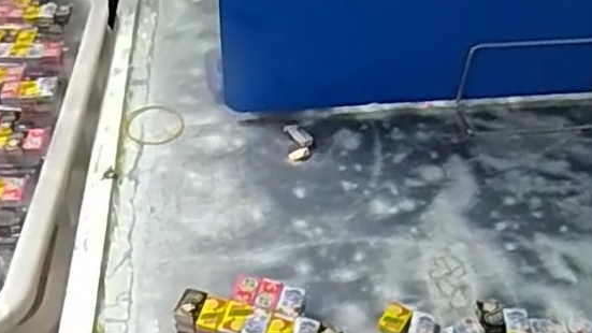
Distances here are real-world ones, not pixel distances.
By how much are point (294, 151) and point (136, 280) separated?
0.19m

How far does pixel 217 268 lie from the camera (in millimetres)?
556

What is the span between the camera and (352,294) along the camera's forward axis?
539 mm

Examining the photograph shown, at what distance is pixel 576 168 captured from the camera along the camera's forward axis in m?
0.65

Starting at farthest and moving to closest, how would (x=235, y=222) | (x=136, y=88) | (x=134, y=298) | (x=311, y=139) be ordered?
(x=136, y=88), (x=311, y=139), (x=235, y=222), (x=134, y=298)

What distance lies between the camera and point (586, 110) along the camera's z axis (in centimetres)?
71.4

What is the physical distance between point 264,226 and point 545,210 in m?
0.25

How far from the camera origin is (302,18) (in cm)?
68.2

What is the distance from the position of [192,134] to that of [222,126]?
0.104 ft

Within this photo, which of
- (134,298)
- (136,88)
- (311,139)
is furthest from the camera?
(136,88)

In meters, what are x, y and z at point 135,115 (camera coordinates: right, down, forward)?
(-0.162, -0.052, 0.692)

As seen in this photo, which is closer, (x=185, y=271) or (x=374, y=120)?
(x=185, y=271)

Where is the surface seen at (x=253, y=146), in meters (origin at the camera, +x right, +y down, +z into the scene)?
(-0.041, -0.019, 0.660)

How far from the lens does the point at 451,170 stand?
0.64m

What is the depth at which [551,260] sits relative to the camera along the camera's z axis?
1.864ft

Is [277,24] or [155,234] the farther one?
[277,24]

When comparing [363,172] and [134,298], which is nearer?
[134,298]

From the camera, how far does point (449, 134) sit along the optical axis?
2.235ft

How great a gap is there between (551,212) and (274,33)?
0.31m

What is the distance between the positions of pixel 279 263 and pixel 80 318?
16.0 cm

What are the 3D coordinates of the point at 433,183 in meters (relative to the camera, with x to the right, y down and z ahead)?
(0.125, 0.015, 0.629)

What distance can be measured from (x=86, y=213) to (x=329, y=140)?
0.24 m

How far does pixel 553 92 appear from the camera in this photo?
28.14 inches
